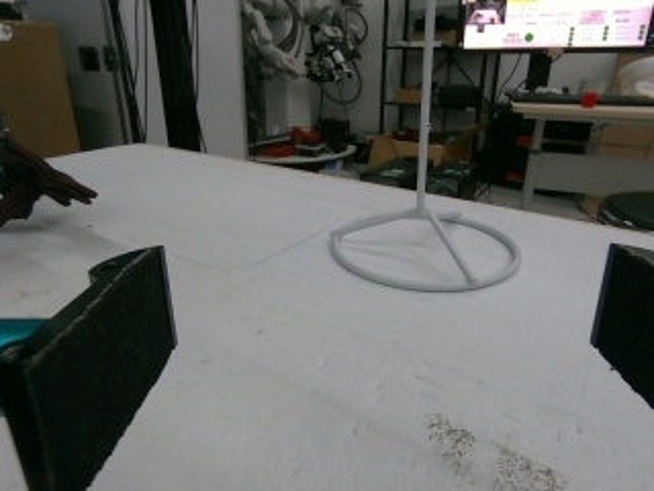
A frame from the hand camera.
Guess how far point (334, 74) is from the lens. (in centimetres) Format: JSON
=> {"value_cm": 306}
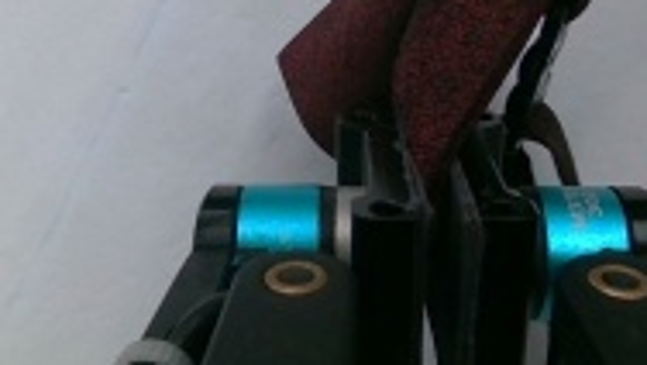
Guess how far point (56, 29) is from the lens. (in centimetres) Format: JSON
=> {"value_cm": 15}
